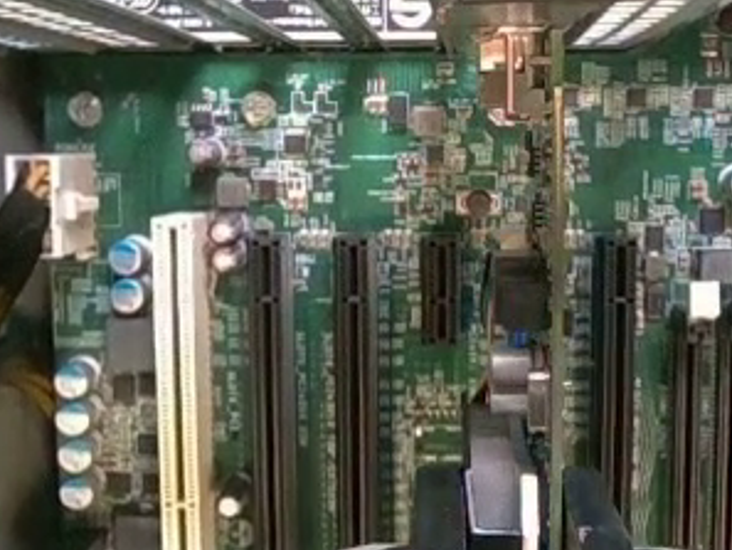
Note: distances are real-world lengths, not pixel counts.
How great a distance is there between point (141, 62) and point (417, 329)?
0.09 meters

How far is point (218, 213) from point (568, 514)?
0.420 ft

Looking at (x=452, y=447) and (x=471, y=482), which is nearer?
(x=471, y=482)

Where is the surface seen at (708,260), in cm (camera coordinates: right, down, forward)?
(8.1, -0.3, 22.3)

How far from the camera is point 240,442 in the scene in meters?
0.24

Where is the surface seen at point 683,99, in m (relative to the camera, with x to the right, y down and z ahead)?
(0.075, -0.041, 0.222)

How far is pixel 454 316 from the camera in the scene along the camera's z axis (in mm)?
228

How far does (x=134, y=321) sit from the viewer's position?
23.6 centimetres

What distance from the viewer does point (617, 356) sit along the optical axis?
225 millimetres

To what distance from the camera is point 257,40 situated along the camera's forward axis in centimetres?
21.5

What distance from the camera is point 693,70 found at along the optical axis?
22.1 centimetres

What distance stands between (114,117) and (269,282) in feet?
0.18

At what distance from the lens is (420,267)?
22.9cm

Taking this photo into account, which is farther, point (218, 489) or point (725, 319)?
point (218, 489)

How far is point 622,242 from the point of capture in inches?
8.62

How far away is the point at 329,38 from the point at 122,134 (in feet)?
0.19

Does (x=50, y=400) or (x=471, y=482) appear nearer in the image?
(x=471, y=482)
